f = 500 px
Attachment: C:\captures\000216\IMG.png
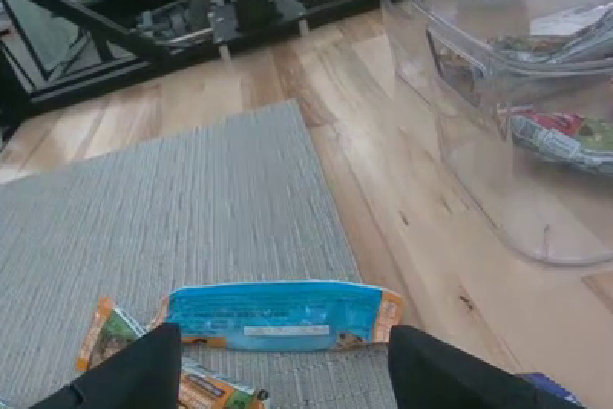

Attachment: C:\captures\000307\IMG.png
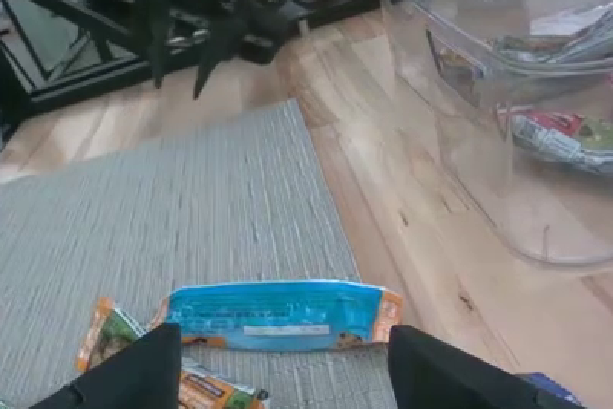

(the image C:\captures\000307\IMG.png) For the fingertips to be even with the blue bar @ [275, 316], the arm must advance 14 centimeters.
